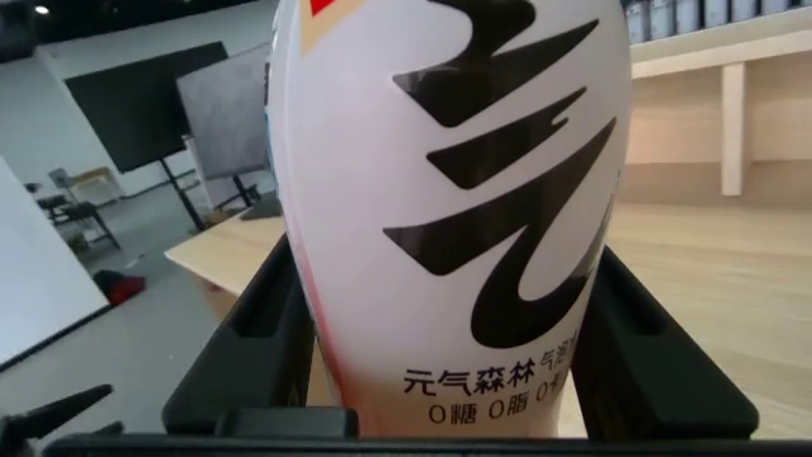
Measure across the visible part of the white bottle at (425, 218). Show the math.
Actual size ≈ 5.5 cm
Edge pixels: (286, 218), (608, 218)
Size in pixels = 608 - 286 = 322 px
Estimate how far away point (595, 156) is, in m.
0.064
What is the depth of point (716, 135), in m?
0.574
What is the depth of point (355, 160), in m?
0.059
